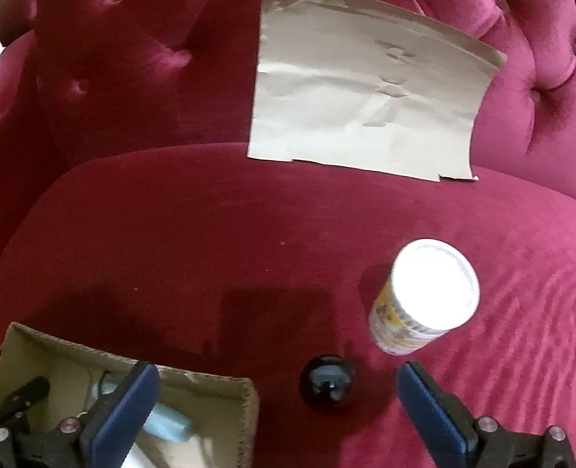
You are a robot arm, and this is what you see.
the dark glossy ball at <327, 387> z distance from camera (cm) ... 16
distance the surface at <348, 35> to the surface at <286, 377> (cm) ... 36
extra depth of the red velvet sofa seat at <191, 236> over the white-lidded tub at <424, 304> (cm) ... 13
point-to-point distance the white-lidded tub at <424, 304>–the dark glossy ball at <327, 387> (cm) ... 8
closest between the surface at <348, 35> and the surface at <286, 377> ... surface at <286, 377>
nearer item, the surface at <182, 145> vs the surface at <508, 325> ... surface at <508, 325>
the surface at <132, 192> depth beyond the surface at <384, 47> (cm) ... 5
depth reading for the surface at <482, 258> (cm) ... 26
